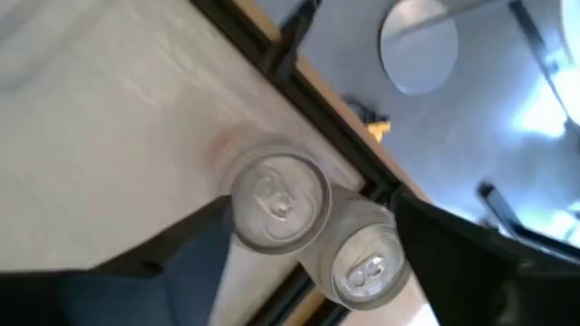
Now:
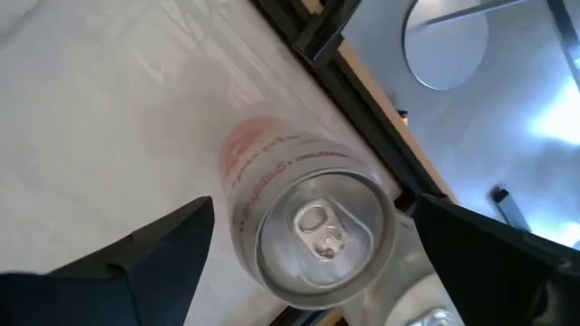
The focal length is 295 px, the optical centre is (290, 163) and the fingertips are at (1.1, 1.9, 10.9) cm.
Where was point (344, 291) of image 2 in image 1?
[297, 243]
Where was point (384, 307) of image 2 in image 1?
[331, 256]
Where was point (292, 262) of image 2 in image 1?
[255, 222]
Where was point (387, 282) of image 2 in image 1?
[332, 238]
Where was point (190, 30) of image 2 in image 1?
[181, 61]
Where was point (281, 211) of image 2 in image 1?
[243, 185]
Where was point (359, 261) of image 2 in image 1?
[306, 221]
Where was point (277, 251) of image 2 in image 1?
[244, 214]
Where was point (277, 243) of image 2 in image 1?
[244, 208]
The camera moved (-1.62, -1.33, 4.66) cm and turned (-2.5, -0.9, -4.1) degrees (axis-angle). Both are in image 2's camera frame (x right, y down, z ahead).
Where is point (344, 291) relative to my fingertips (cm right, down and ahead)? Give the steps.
In image 1: (297, 243)
Lens distortion: small
Without the rotation = (297, 243) rotated by (2.5, 0.9, 4.1) degrees = (296, 230)
Parallax in y = 230 - 291 = -61 px
Pixels from centre = 230 - 163 = 67 px
Depth = (focal length × move down - pixels from centre × move ahead) / parallax = (295 × (-1.33) - 67 × 4.66) / (-61) = (-392.35 - 312.22) / (-61) = -704.57 / (-61) = 11.6 cm
Right of the camera = (x - centre x) × depth / focal length = (344 - 290) × 11.6 / 295 = 2.1 cm
Down from the camera = (y - centre y) × depth / focal length = (291 - 163) × 11.6 / 295 = 5.0 cm
Offset = (right, down, depth) - fingertips = (2.1, 5.0, 11.6) - (1.1, 1.9, 10.9) = (1.0, 3.1, 0.7) cm
Between the fingers? no
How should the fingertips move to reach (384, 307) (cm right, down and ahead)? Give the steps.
In image 1: (331, 256)
Lens distortion: small
Without the rotation = (331, 256) rotated by (2.5, 0.9, 4.1) degrees = (329, 245)
Parallax in y = 245 - 307 = -62 px
Pixels from centre = 245 - 163 = 82 px
Depth = (focal length × move down - pixels from centre × move ahead) / parallax = (295 × (-1.33) - 82 × 4.66) / (-62) = (-392.35 - 382.12) / (-62) = -774.47 / (-62) = 12.5 cm
Right of the camera = (x - centre x) × depth / focal length = (384 - 290) × 12.5 / 295 = 4.0 cm
Down from the camera = (y - centre y) × depth / focal length = (307 - 163) × 12.5 / 295 = 6.1 cm
Offset = (right, down, depth) - fingertips = (4.0, 6.1, 12.5) - (1.1, 1.9, 10.9) = (2.9, 4.2, 1.6) cm
Between the fingers? no
